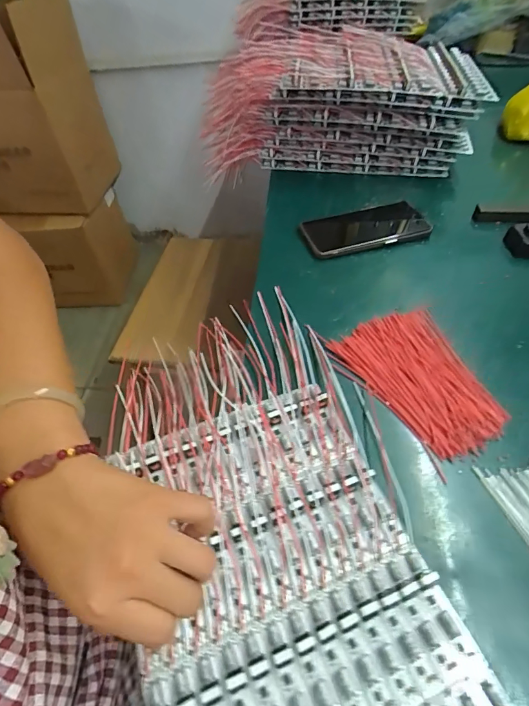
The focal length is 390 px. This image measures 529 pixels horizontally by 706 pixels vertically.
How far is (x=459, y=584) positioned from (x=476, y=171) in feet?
2.005

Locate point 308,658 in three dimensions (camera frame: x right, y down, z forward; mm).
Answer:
(27, 188, 240)

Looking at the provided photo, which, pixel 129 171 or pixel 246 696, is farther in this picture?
pixel 129 171

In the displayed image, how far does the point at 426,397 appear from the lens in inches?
13.70

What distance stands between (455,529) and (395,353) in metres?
0.160

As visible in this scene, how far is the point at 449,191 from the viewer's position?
1.923ft

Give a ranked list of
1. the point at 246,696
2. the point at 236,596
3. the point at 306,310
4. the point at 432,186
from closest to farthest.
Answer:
1. the point at 246,696
2. the point at 236,596
3. the point at 306,310
4. the point at 432,186

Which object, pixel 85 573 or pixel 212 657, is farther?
pixel 212 657

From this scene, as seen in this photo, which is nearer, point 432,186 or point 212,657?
point 212,657

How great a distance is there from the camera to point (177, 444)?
316 millimetres

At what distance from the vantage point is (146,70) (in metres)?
1.152

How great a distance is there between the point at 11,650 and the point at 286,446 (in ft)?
0.670

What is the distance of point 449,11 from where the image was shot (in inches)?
33.09

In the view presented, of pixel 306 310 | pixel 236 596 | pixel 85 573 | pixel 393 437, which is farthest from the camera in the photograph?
pixel 306 310

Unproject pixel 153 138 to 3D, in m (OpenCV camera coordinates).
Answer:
(-0.404, -0.778, 1.415)

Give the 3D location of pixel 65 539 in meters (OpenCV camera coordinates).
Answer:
(-0.109, 0.102, 0.214)

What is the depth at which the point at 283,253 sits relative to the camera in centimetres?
51.0

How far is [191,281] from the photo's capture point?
841 mm

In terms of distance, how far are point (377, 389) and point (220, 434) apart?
0.495ft

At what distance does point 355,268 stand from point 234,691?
413 millimetres

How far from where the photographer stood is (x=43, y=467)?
0.228 meters

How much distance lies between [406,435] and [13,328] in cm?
33.4

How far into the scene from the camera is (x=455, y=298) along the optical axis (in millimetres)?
440
